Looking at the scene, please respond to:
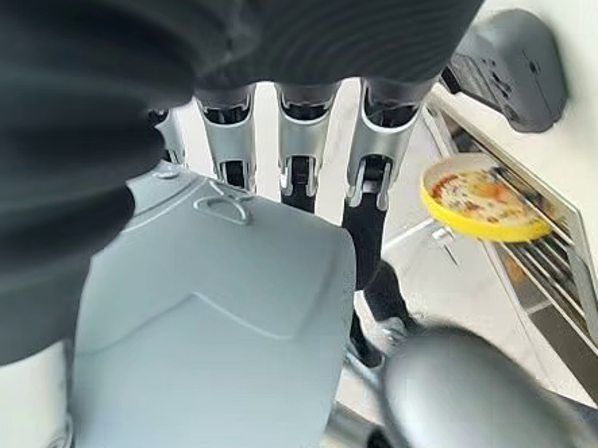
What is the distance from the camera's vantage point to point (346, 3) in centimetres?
6.9

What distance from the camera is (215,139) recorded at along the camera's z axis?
0.161m

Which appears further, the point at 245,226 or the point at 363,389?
the point at 363,389

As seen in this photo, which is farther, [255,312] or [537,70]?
[537,70]

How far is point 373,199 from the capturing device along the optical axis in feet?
0.536

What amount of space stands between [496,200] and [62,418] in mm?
620

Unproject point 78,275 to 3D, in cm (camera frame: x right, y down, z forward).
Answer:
(-3.2, 0.7, 5.7)

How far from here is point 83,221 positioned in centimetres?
5.3

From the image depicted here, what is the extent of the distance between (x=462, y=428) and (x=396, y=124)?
3.46 inches

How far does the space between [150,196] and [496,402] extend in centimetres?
9.1

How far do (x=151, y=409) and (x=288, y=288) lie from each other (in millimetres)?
41

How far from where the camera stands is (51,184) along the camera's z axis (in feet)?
0.156

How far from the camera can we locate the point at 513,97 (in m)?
0.316

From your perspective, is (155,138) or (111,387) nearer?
(155,138)

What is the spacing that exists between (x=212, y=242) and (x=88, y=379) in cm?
4.1

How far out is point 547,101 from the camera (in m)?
0.308

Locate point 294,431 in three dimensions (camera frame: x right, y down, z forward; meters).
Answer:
(-0.001, 0.047, 0.093)

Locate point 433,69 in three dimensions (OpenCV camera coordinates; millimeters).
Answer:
(27, -31, 92)

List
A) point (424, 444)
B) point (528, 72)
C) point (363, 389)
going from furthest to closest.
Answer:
point (528, 72), point (363, 389), point (424, 444)

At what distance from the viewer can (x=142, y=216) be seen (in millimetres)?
102

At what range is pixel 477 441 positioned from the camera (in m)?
0.082

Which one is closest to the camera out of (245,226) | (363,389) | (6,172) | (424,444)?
(6,172)
